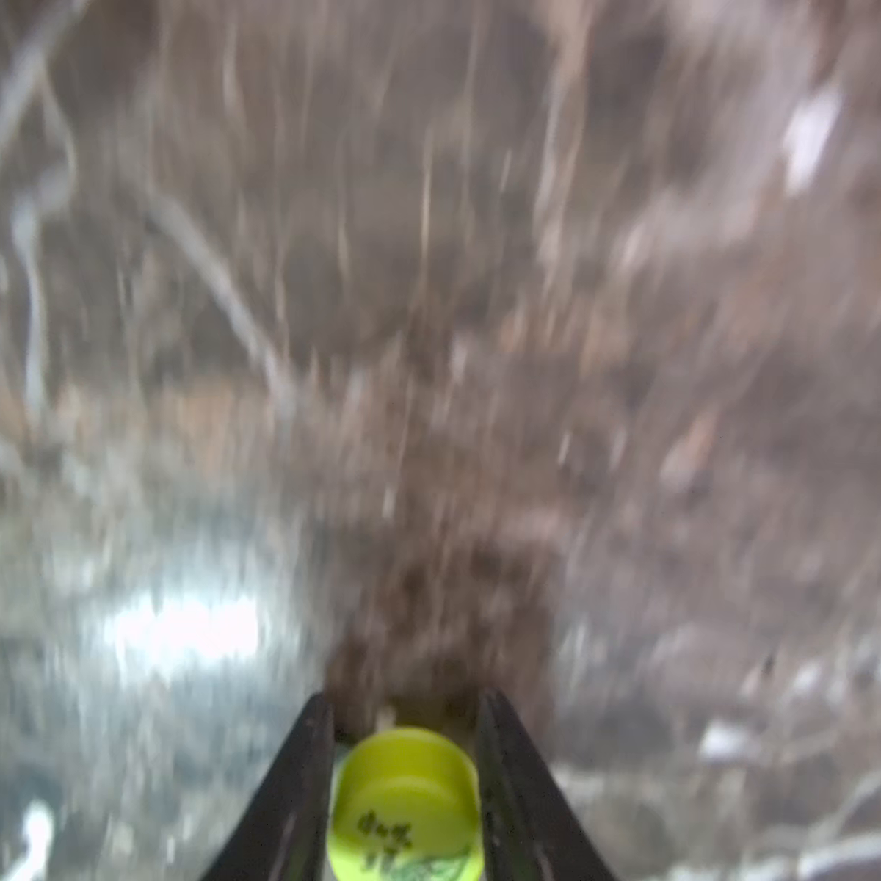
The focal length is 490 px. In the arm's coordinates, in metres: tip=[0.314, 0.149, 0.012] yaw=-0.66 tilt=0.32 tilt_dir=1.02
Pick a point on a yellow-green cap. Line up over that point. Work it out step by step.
Yellow-green cap: pixel (403, 808)
Spot straight below the gripper: (406, 723)
Offset right in the picture ≈ -0.001 m
Offset up in the picture ≈ -0.006 m
Picture right, in the arm's axes = (cos(yaw), sin(yaw)) = (cos(-0.66), sin(-0.66)) = (0.790, -0.613)
Picture up, in the arm's axes = (-sin(yaw), cos(yaw)) = (0.613, 0.790)
Move = offset right × picture right + offset up × picture up = -0.001 × (0.790, -0.613) + (-0.006) × (0.613, 0.790) = (-0.004, -0.004) m
Goal = tip + move = (0.314, 0.149) + (-0.004, -0.004) = (0.310, 0.145) m
Distance to move = √((-0.004)² + (-0.004)²) = 0.006 m
Lined up already (within 0.02 m)? 0.006 < 0.02, so yes
